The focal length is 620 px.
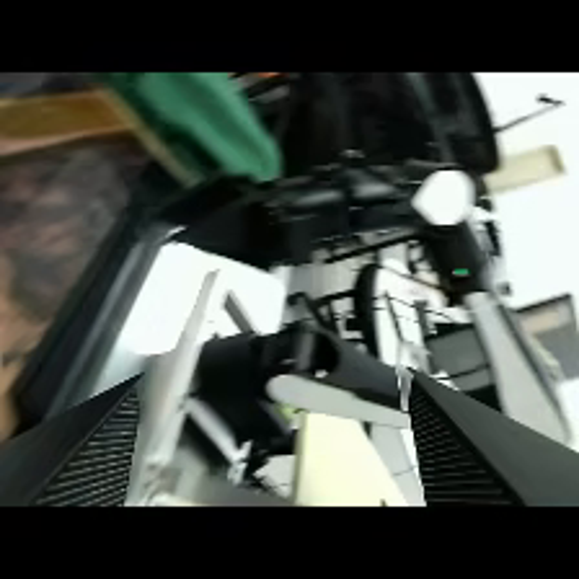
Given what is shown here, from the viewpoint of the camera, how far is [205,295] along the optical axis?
831mm

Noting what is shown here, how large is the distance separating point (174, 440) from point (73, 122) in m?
0.376

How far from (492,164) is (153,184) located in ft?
3.853

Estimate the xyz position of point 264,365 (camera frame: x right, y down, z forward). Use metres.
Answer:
(-0.006, 0.075, 0.701)

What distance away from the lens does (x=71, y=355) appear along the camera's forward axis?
0.611m

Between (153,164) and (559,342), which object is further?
(559,342)

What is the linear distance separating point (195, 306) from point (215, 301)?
35 mm

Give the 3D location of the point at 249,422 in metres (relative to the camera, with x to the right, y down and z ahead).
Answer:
(-0.025, 0.147, 0.743)

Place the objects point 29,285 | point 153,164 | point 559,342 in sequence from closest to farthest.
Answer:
1. point 29,285
2. point 153,164
3. point 559,342

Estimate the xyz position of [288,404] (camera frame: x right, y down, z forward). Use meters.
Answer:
(0.020, 0.118, 0.694)

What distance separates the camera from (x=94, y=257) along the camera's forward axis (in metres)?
0.679

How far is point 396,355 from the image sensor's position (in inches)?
65.39

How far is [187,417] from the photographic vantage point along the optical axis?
0.713m

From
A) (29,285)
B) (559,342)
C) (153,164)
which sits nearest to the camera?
(29,285)

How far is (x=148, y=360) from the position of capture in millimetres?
692

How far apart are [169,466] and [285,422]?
173 mm

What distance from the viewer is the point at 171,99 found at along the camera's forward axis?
0.764m

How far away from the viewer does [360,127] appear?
62.81 inches

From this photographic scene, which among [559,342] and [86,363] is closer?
[86,363]

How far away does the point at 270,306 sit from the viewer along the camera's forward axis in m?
1.008

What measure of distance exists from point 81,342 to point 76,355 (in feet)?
0.054

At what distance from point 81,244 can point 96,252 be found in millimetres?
22

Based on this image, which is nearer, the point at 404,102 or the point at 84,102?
the point at 84,102
